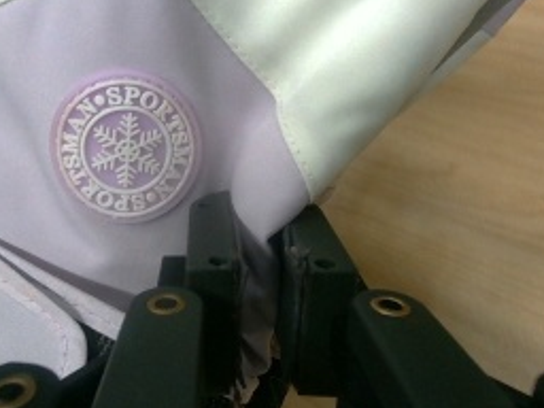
Seen from the camera, pixel <149, 49> lies at a depth of 7.9 cm.
The depth of pixel <532, 3> is 27.9 cm.
Measured from the camera, pixel <508, 173> is 23.0 cm away.
Pixel <508, 173> and pixel <436, 160> are 3.1 cm apart.
Pixel <436, 160> and pixel <270, 234> differ in depth, and the closer of them is pixel <270, 234>.
